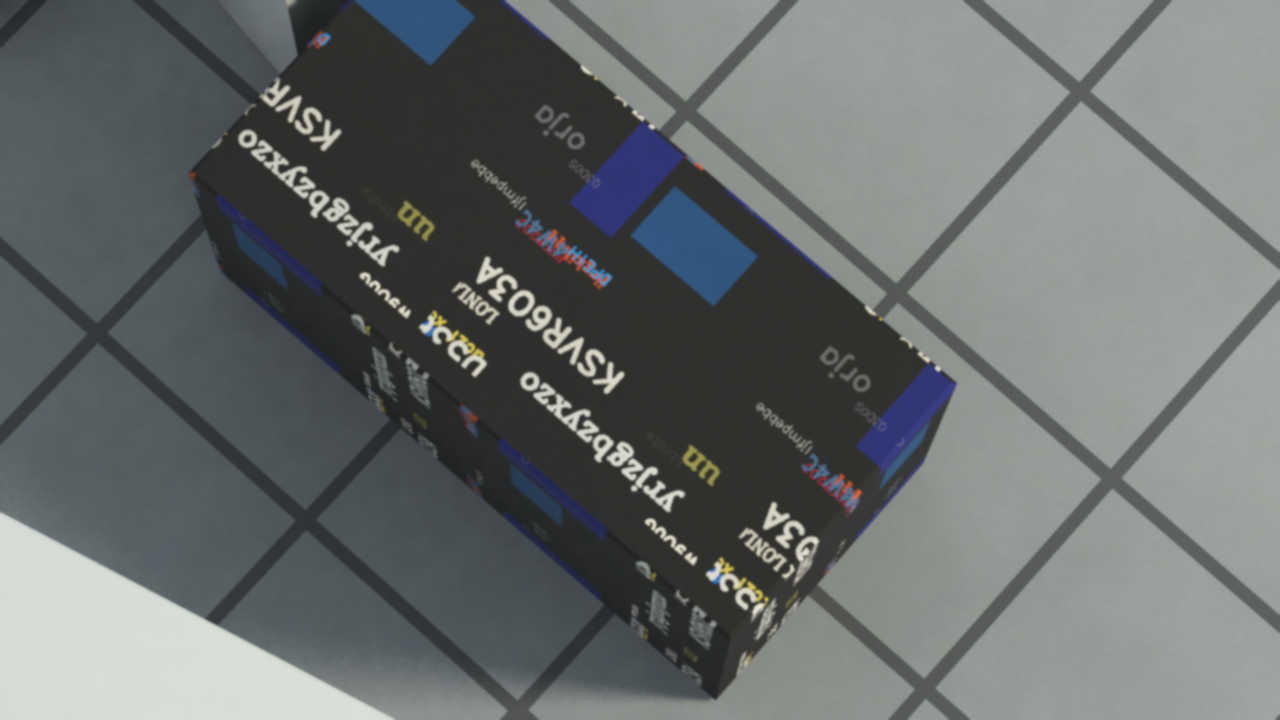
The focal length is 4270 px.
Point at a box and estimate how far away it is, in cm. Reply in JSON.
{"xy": [571, 318], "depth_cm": 75.9}
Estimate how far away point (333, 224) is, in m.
0.76
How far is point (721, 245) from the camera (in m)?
0.76
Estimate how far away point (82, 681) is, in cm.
56.6
